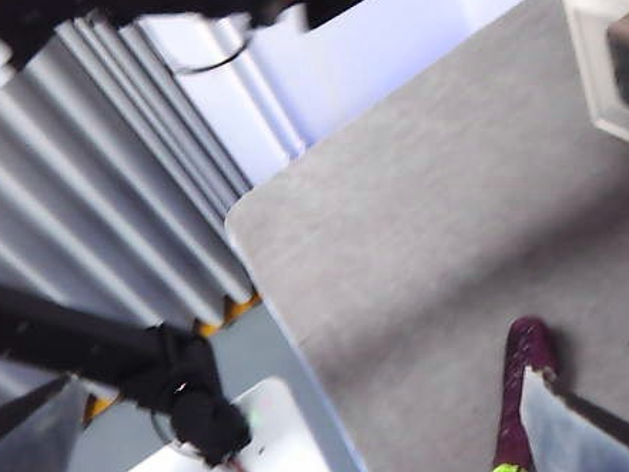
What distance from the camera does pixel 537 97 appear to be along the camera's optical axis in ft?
2.698

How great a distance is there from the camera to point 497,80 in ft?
2.903

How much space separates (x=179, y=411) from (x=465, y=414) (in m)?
0.258

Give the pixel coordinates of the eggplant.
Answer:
(512, 418)

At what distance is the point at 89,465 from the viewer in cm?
185.8

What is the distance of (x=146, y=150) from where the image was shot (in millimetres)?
1591

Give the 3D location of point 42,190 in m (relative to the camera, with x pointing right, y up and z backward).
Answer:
(-0.650, 0.108, -1.544)

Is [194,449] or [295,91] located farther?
[295,91]

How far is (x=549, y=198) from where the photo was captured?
0.701 metres

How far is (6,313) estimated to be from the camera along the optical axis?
0.499 meters

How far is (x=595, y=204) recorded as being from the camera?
667mm

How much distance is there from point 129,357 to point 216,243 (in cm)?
125.9

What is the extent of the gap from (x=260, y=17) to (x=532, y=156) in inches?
17.48

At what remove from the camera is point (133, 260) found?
1.744 metres

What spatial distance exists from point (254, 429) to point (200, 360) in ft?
0.412

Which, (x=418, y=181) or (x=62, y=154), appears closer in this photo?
(x=418, y=181)

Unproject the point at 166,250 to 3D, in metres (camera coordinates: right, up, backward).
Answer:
(-0.407, -0.039, -1.760)

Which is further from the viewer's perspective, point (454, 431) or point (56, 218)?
point (56, 218)
